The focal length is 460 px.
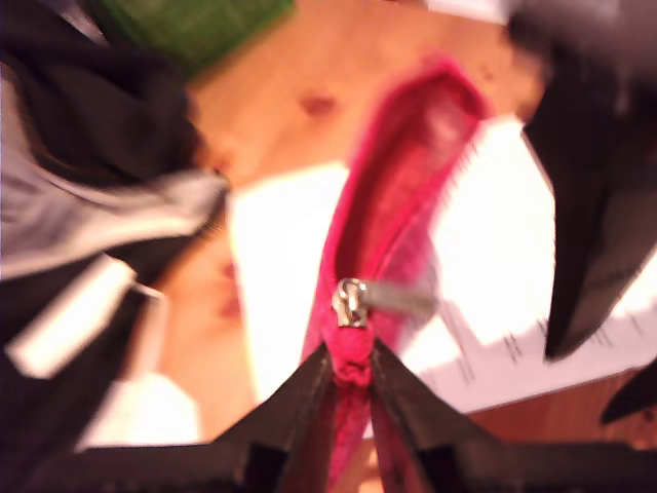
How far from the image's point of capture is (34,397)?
322 millimetres

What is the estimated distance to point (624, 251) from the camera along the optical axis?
146mm

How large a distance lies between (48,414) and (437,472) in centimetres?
33.0

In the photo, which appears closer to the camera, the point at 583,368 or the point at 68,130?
the point at 583,368

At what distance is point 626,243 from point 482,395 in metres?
0.180

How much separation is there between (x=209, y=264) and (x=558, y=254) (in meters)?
0.280

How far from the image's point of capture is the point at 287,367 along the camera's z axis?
0.323m

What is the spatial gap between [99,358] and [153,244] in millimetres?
93

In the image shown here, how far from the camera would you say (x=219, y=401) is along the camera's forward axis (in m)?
0.319

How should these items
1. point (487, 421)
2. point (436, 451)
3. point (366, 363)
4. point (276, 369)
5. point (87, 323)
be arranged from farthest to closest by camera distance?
point (87, 323), point (276, 369), point (487, 421), point (366, 363), point (436, 451)

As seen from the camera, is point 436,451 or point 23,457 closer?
point 436,451

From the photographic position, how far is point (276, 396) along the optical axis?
9.7 cm

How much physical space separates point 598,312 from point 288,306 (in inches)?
8.79

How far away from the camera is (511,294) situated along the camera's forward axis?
32.4 centimetres

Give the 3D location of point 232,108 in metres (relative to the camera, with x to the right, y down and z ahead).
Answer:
(-0.099, -0.139, 0.449)

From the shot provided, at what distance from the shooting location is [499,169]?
0.372 m

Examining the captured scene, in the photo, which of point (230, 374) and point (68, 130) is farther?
point (68, 130)

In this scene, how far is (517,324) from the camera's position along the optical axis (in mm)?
315

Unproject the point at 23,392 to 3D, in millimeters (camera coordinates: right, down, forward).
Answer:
(-219, 98, 326)

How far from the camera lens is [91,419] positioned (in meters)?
0.319

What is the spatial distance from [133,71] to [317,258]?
0.211 meters

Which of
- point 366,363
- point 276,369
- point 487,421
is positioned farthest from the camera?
point 276,369

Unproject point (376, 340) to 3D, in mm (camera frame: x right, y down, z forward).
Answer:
(11, 24, 128)
